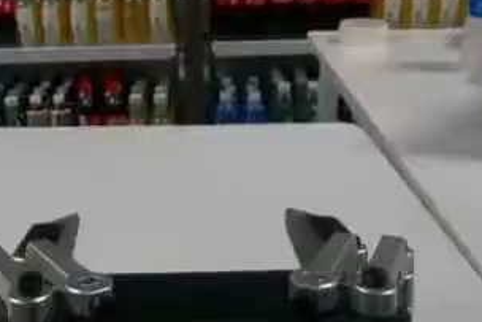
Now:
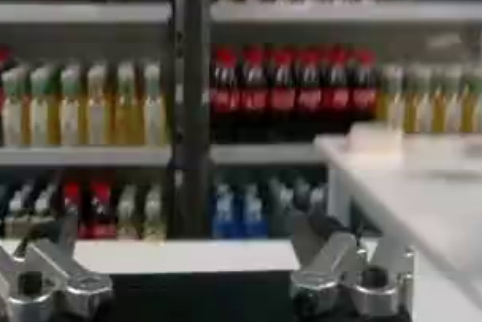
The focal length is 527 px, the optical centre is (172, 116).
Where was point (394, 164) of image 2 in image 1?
[377, 57]
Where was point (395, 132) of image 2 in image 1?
[381, 27]
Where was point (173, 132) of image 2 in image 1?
[177, 29]
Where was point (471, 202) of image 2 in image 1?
[432, 90]
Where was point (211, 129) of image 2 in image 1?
[213, 25]
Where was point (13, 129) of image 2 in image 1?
[28, 29]
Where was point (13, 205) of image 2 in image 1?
[33, 99]
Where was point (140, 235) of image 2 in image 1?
[148, 122]
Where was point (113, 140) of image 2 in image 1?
[121, 37]
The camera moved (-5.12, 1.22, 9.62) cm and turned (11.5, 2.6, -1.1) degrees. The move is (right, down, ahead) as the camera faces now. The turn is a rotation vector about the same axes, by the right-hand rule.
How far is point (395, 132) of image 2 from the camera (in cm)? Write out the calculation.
Match in image 1: (381, 27)
Lens distortion: small
With the camera's turn undone = (381, 27) rotated by (-11.5, -2.6, 1.1) degrees = (352, 138)
Parallax in x = 352 − 395 = -43 px
Pixels from centre = 352 − 172 = 180 px
Depth = (focal length × move right − pixels from centre × move ahead) / parallax = (527 × (-5.12) − 180 × 9.62) / (-43) = (-2698.24 − 1731.6) / (-43) = -4429.84 / (-43) = 103.0 cm
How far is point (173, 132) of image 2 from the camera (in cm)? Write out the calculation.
Match in image 1: (177, 29)
Lens distortion: small
With the camera's turn undone = (177, 29) rotated by (-11.5, -2.6, 1.1) degrees = (154, 135)
Parallax in x = 154 − 173 = -19 px
Pixels from centre = 154 − 172 = -18 px
Depth = (focal length × move right − pixels from centre × move ahead) / parallax = (527 × (-5.12) − (-18) × 9.62) / (-19) = (-2698.24 − (-173.16)) / (-19) = -2525.08 / (-19) = 132.9 cm
